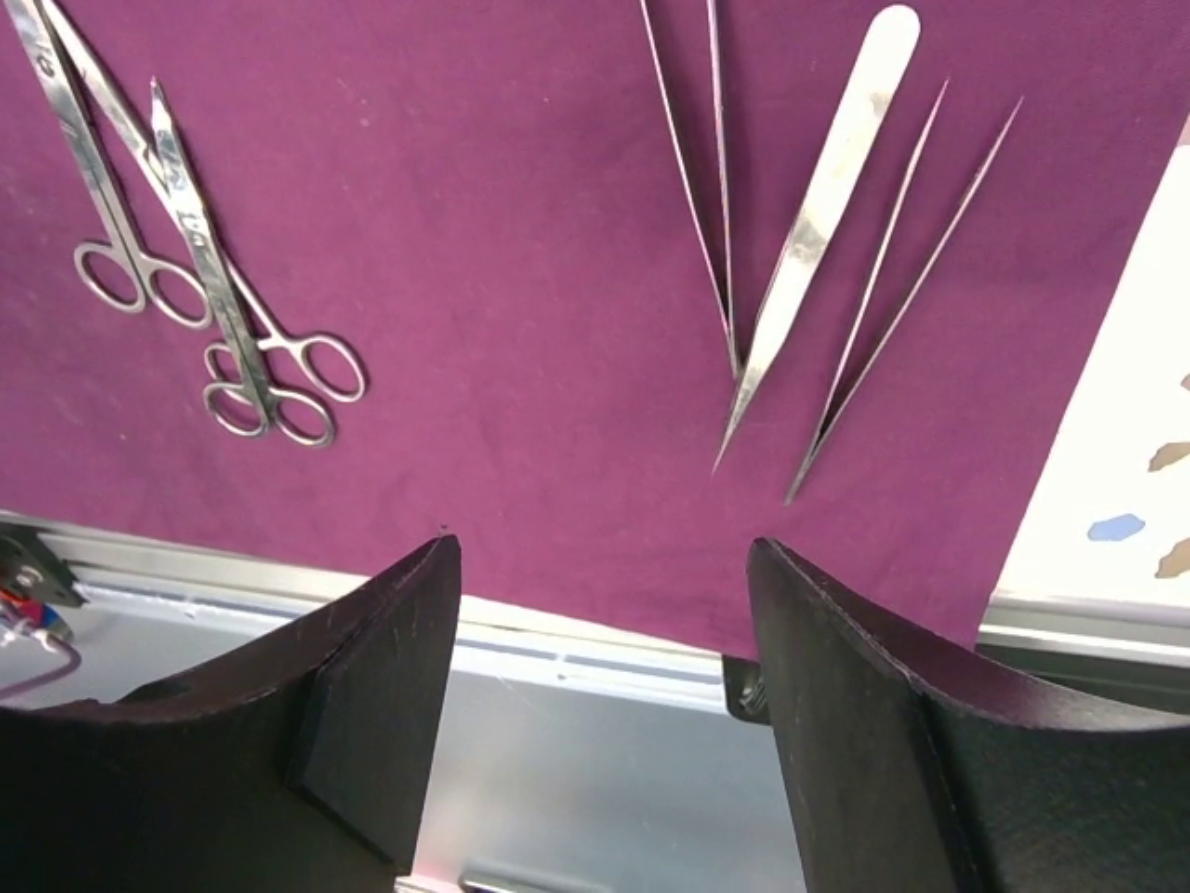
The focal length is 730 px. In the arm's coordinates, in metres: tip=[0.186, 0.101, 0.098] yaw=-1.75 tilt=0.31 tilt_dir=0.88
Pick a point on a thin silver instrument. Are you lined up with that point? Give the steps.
Thin silver instrument: pixel (889, 41)
Spot straight below the gripper: (687, 324)
Error right in the picture: about 0.039 m
Error up in the picture: about 0.076 m
Picture right, in the arm's axes = (cos(yaw), sin(yaw)) = (cos(-1.75), sin(-1.75)) = (-0.178, -0.984)
Picture up, in the arm's axes = (-sin(yaw), cos(yaw)) = (0.984, -0.178)
Move = error right * picture right + error up * picture up = 0.039 * (-0.178, -0.984) + 0.076 * (0.984, -0.178) = (0.068, -0.052) m
New position = tip + move = (0.186, 0.101) + (0.068, -0.052) = (0.254, 0.049) m
Distance to move = sqrt(0.068^2 + (-0.052)^2) = 0.086 m
Lined up (within 0.02 m)? 0.086 >= 0.02, so no
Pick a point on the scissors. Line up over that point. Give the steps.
Scissors: pixel (121, 250)
Spot straight below the gripper: (687, 324)
Error right in the picture: about -0.198 m
Error up in the picture: about -0.001 m
Picture right, in the arm's axes = (cos(yaw), sin(yaw)) = (cos(-1.75), sin(-1.75)) = (-0.178, -0.984)
Picture up, in the arm's axes = (-sin(yaw), cos(yaw)) = (0.984, -0.178)
Move = error right * picture right + error up * picture up = -0.198 * (-0.178, -0.984) + (-0.001) * (0.984, -0.178) = (0.034, 0.195) m
New position = tip + move = (0.186, 0.101) + (0.034, 0.195) = (0.220, 0.296) m
Distance to move = sqrt(0.034^2 + 0.195^2) = 0.198 m
Already lined up (within 0.02 m)? 0.198 >= 0.02, so no
